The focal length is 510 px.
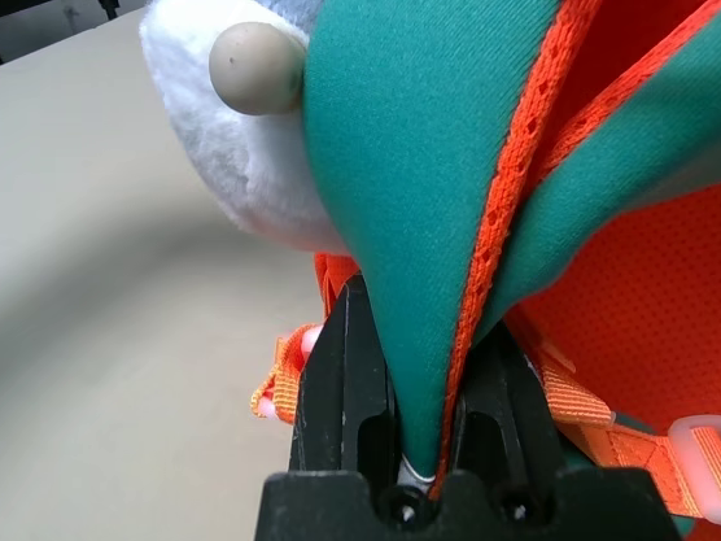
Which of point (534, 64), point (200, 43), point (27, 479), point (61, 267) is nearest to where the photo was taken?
point (534, 64)

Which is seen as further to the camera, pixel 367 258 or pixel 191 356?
pixel 191 356

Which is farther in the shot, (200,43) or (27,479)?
(27,479)

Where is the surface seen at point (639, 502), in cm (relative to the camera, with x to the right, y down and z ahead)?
(3.3, 2.8, 6.1)

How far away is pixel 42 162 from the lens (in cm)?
50.1

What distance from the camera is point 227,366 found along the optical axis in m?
0.30

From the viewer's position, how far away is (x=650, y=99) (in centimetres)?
6.1

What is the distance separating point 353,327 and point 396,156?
0.03 m

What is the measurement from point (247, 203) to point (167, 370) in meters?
0.22

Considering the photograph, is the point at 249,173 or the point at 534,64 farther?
the point at 249,173

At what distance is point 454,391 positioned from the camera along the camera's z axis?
78 mm

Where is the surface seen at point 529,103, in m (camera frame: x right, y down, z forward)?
(0.021, -0.021, 0.063)

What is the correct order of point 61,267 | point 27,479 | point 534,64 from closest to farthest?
point 534,64, point 27,479, point 61,267

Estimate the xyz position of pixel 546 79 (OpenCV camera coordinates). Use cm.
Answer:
(2.3, -2.4, 6.3)

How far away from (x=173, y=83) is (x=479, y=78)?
2.70 inches

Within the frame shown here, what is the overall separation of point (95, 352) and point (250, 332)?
0.10 m

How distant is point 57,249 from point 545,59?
42.0 cm

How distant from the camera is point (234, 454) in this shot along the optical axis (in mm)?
259

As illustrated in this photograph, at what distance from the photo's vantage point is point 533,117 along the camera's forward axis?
0.208 feet

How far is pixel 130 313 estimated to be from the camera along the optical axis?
0.34 meters

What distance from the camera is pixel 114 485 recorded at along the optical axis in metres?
0.25

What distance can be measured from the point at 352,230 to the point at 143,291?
0.31m

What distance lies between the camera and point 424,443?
0.257ft
